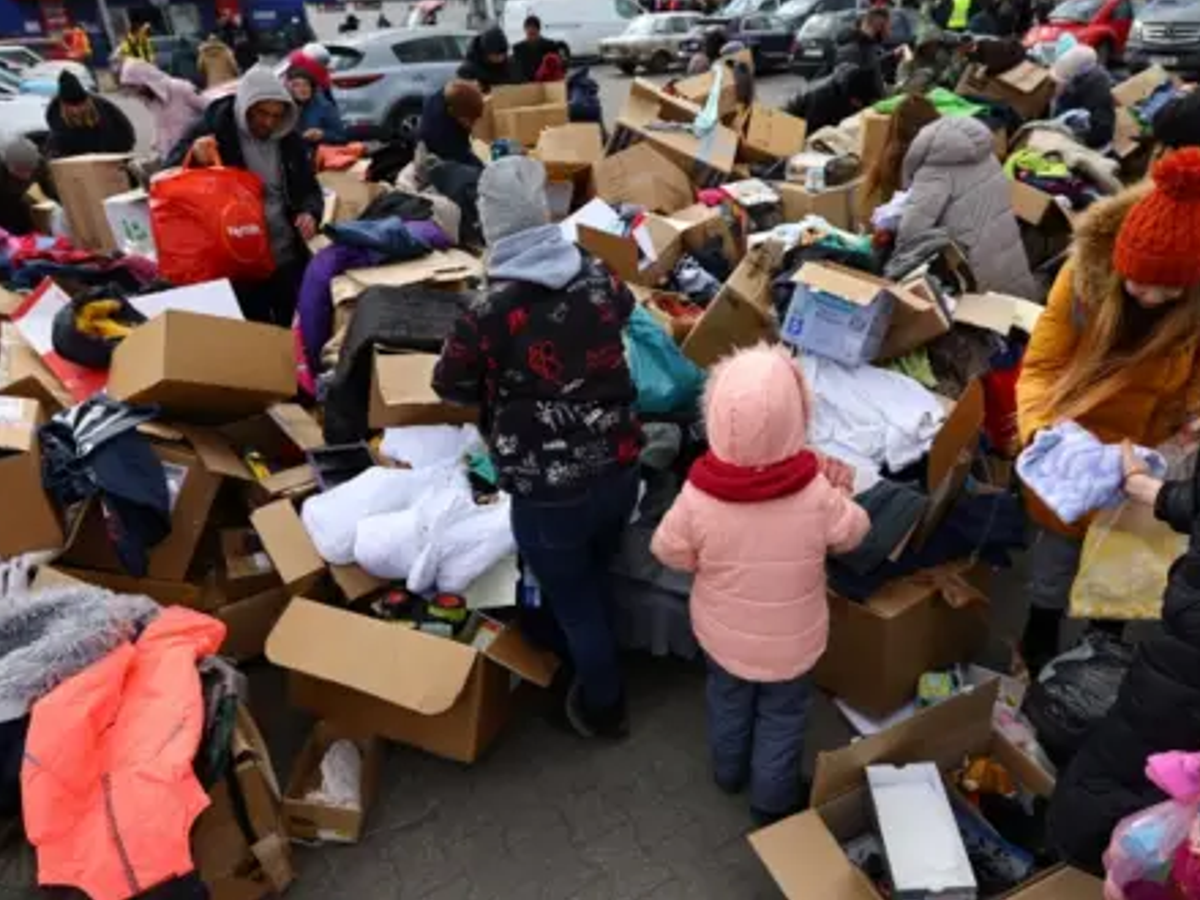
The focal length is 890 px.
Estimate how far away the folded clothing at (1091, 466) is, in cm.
228.3
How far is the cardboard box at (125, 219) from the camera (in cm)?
478.9
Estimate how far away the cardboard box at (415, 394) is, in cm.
319.9
